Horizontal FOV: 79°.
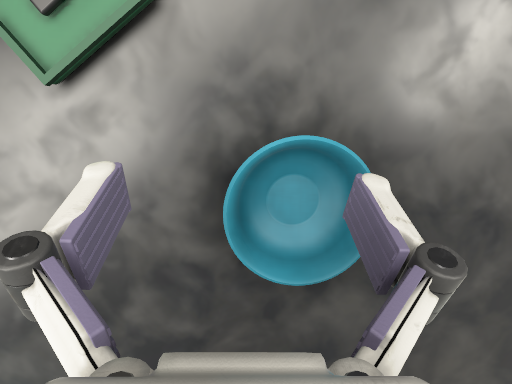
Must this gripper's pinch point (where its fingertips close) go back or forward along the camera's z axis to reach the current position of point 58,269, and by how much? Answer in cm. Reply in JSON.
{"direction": "back", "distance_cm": 5.4}

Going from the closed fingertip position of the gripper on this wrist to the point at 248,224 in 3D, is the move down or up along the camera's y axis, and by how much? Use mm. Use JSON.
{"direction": "down", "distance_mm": 22}

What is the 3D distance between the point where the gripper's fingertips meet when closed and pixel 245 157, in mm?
69

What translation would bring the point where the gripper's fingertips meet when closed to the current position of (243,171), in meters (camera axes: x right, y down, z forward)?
(0.000, -0.010, 0.029)

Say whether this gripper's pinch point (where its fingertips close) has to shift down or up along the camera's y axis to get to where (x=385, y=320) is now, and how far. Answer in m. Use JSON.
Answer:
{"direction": "down", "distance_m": 0.033}

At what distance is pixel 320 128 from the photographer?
7.86 inches

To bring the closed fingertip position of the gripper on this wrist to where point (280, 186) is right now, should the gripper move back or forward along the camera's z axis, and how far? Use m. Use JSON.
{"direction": "forward", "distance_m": 0.064}

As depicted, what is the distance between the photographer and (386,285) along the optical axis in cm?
10.8

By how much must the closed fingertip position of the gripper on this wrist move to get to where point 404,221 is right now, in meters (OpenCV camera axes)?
(0.059, 0.011, -0.028)

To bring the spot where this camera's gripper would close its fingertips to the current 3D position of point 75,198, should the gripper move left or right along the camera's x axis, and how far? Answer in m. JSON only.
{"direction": "left", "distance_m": 0.054}

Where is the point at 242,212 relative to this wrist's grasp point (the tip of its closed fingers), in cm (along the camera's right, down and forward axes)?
(-0.2, 1.4, 5.7)

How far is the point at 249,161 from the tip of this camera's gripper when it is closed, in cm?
3.1

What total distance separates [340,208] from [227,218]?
0.08 meters

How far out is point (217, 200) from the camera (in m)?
0.21

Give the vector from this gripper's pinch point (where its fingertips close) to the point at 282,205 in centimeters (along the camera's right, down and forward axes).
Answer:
(2.4, 1.0, 6.8)

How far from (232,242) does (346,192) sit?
3.07 inches

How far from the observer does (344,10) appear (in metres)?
0.18

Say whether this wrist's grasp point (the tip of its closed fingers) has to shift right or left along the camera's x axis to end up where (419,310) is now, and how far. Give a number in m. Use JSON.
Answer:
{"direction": "right", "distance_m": 0.053}

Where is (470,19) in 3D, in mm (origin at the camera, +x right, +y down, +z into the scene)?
(130, -105, 188)

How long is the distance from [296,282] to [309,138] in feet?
0.28
